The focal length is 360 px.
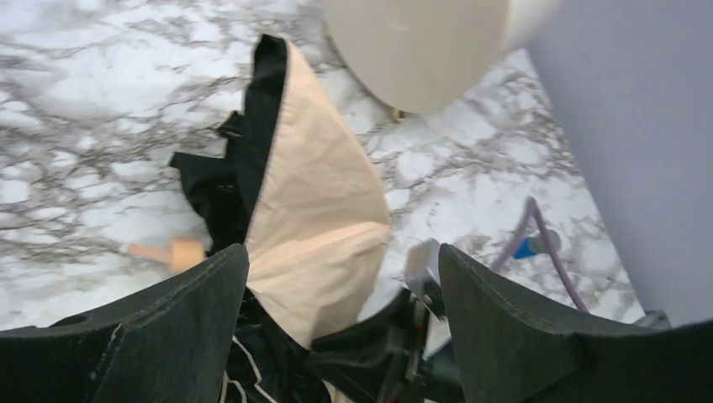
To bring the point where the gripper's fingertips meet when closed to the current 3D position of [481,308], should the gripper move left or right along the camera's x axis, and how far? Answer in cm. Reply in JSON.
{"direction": "right", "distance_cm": 4.0}

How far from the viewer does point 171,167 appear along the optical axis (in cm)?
36.4

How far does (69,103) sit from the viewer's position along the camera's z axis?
0.342 meters

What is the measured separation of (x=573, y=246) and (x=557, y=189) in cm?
10.3

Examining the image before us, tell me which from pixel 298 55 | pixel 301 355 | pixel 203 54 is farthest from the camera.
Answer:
pixel 203 54

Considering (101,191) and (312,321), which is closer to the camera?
(312,321)

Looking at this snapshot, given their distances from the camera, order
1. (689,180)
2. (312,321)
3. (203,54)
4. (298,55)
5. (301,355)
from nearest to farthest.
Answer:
(298,55) < (312,321) < (301,355) < (203,54) < (689,180)

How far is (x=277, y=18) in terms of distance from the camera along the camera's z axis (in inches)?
19.09

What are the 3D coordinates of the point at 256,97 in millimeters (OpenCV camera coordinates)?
(-78, -81, 274)

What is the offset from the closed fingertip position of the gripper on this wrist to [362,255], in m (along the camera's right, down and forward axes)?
(0.010, 0.025, 0.170)

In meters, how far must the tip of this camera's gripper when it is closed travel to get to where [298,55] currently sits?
0.148

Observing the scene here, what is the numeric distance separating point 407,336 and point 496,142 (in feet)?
1.413

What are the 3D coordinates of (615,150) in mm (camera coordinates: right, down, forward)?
(470, -101, 664)

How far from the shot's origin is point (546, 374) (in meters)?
0.065

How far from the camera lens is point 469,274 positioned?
4.24 inches

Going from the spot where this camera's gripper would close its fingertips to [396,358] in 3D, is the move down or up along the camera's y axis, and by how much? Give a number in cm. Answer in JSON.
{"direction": "down", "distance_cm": 9.7}

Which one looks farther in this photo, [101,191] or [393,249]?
[393,249]

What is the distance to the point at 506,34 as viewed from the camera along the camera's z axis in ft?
1.114

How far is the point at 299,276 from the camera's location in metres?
0.285

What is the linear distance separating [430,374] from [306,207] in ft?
0.523

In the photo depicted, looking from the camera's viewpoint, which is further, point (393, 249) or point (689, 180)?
point (689, 180)

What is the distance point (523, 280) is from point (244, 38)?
1.657 ft

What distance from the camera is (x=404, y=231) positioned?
466 mm

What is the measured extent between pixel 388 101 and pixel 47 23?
37.1 centimetres

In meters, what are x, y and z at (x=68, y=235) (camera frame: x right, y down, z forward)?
(-0.250, 0.026, 0.309)

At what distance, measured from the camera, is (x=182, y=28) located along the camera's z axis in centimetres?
41.9

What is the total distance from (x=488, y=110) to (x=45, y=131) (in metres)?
0.594
